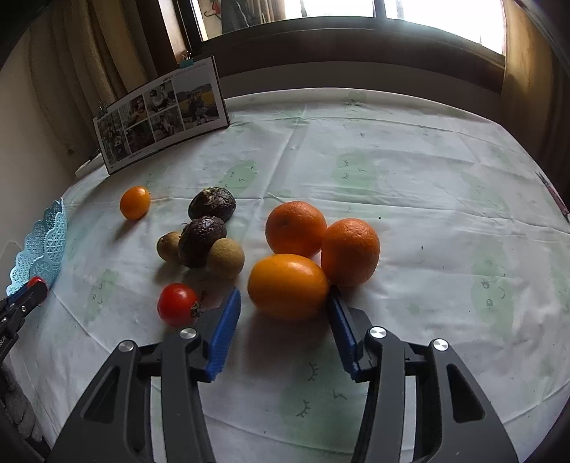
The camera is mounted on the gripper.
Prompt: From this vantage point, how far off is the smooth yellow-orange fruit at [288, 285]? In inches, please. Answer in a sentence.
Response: From where the picture was taken, the smooth yellow-orange fruit at [288, 285] is about 4.0 inches away.

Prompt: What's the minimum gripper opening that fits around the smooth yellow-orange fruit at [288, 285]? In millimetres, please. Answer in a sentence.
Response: The smooth yellow-orange fruit at [288, 285] is roughly 42 millimetres across.

